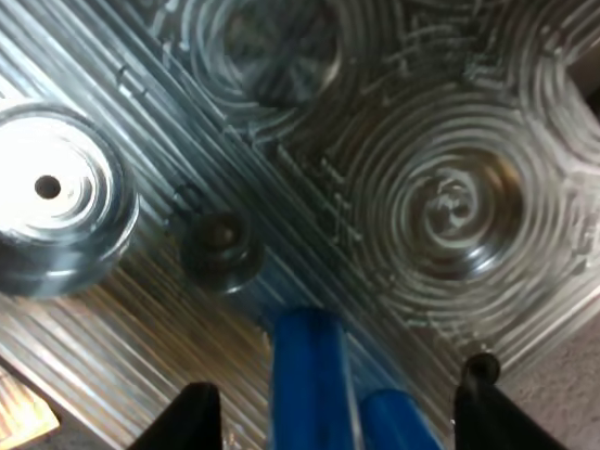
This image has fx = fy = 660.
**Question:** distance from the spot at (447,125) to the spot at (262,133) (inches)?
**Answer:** 1.6 in

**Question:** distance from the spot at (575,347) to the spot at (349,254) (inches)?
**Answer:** 5.1 in

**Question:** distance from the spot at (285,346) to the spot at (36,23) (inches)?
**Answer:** 3.2 in

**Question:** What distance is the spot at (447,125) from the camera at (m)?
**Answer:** 0.147 m

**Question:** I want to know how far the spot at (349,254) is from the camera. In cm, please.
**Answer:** 15.1 cm

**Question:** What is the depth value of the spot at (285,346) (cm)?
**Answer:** 14.2 cm

